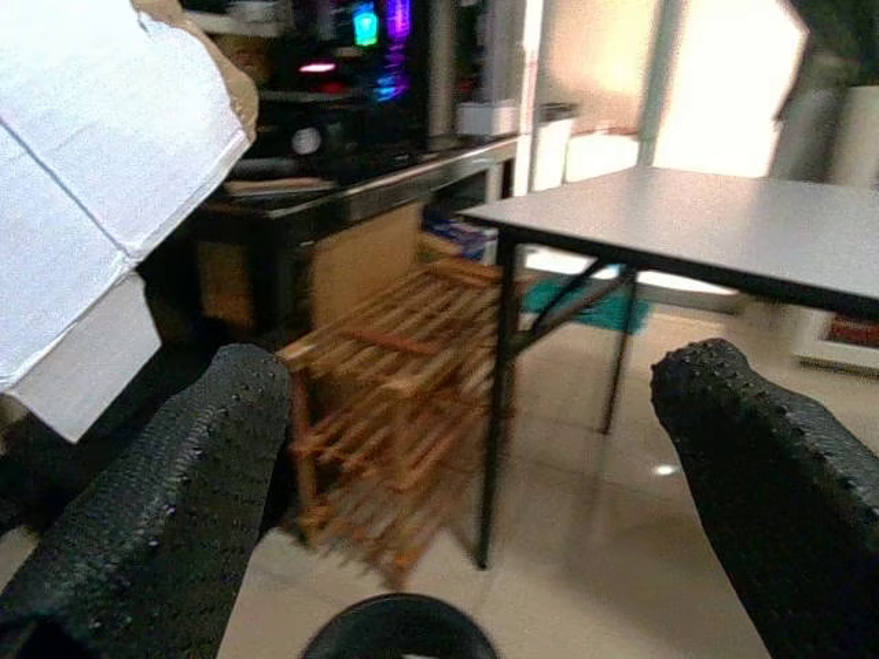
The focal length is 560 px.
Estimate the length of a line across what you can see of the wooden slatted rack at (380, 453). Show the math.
Physical span: about 55.7 cm
Edge pixels: (373, 570), (392, 282)
Span in the image = sqrt((392 - 373)^2 + (570 - 282)^2) = 289 px
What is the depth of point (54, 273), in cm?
16.3
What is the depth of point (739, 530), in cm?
8.0
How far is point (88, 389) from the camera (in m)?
0.193
